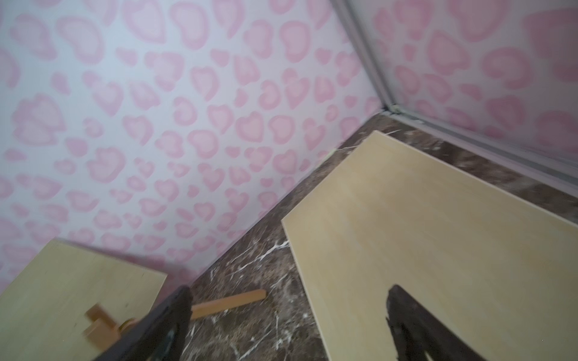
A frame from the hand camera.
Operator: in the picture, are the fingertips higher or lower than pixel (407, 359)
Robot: Higher.
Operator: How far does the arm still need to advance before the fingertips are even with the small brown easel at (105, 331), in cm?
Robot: 6.9 cm.
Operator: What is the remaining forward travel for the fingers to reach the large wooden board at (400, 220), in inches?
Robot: 7.4 in.
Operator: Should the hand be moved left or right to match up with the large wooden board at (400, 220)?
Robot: Right.
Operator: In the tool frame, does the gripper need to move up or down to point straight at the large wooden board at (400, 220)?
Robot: Down.
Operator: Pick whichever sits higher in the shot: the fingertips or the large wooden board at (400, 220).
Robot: The large wooden board at (400, 220).
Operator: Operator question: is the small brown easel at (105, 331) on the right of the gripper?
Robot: No.
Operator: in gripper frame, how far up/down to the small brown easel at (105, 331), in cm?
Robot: 15.6 cm down.
